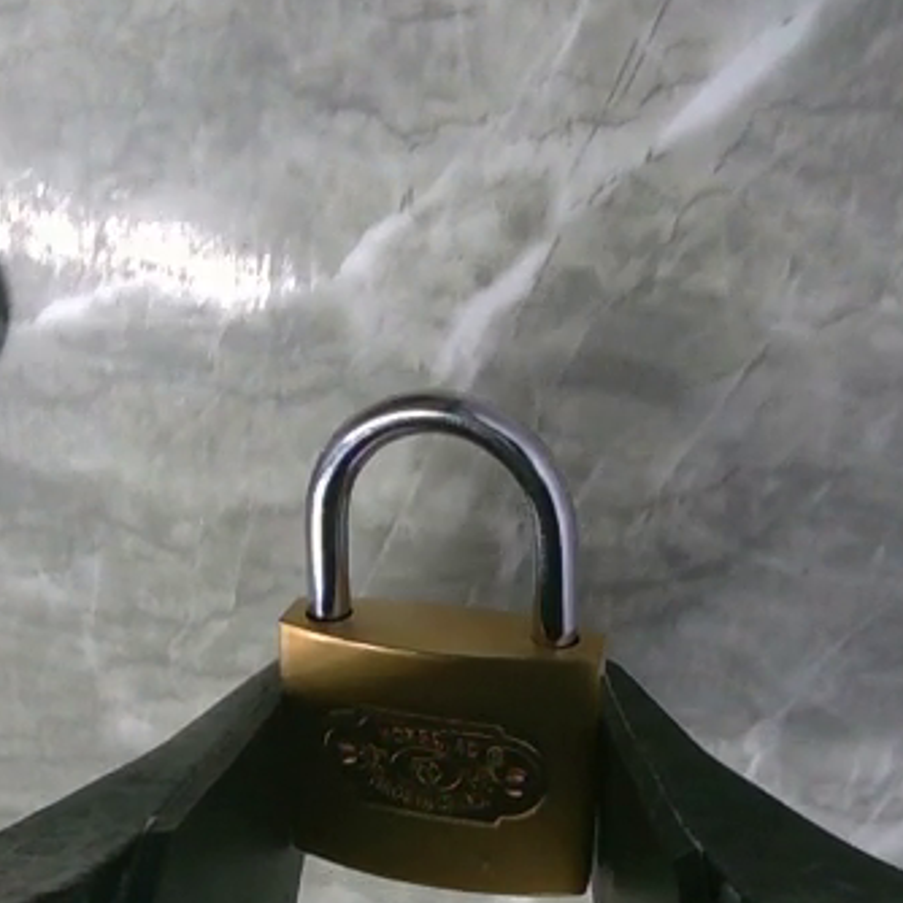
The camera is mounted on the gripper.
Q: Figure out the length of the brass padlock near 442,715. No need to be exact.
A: 6 cm.
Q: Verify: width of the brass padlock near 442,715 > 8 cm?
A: no
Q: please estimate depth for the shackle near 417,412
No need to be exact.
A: 11 cm from the camera.
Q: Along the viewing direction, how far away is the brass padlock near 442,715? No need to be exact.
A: Around 12 cm.
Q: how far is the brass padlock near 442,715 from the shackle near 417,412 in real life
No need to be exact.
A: 3 cm or so.
